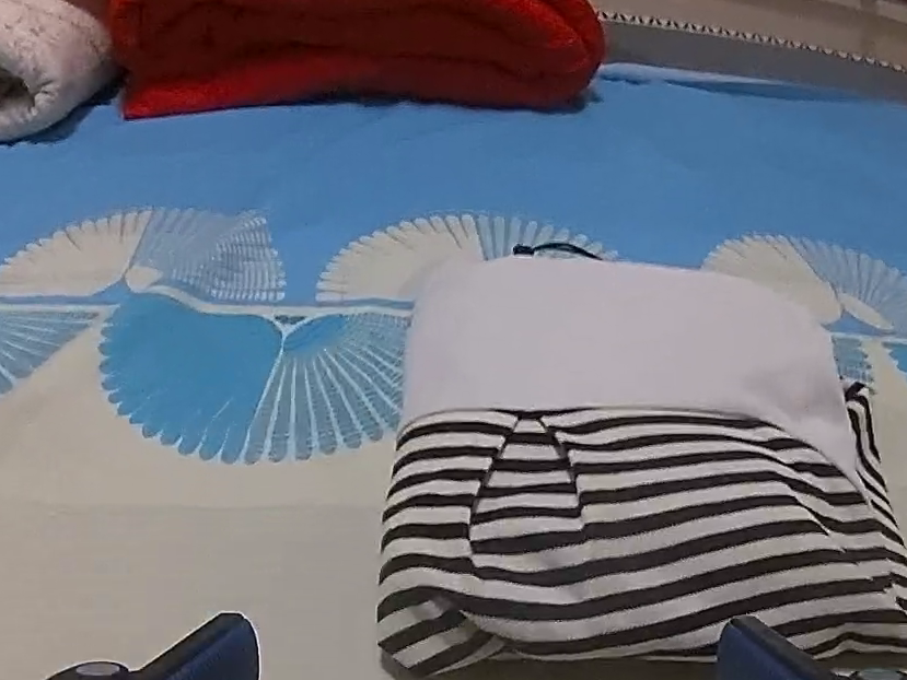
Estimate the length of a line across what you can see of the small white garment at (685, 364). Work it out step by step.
Physical size ~ 25.2 cm
Opposite edges: (410, 329), (840, 385)
Apparent size = sqrt((840 - 410)**2 + (385 - 329)**2) = 434 px
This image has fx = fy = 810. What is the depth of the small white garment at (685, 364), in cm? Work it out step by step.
Depth = focal length * physical size / apparent size = 810 * 25.2 / 434 = 47.0 cm
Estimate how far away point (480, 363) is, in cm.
43.2
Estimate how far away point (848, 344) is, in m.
0.614
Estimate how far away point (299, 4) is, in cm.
78.9
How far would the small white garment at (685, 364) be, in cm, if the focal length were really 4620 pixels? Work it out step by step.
Depth = focal length * physical size / apparent size = 4620 * 25.2 / 434 = 268.3 cm
